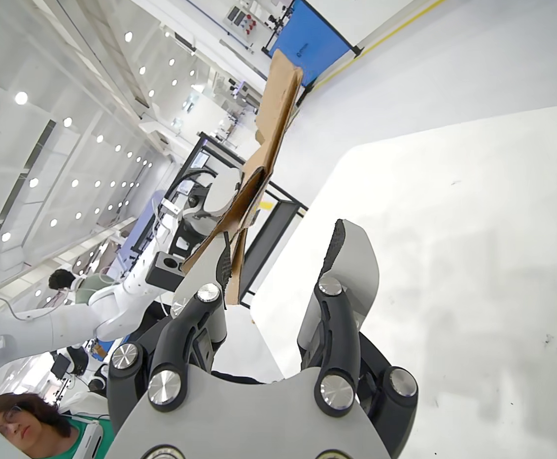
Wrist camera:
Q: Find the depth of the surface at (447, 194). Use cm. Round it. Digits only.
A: 41
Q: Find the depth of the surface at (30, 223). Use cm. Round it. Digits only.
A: 387
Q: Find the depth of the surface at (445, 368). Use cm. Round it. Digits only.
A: 28
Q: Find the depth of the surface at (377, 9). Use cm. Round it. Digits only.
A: 262
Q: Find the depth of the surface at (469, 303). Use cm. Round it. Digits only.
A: 30
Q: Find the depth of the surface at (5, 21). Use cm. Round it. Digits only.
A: 209
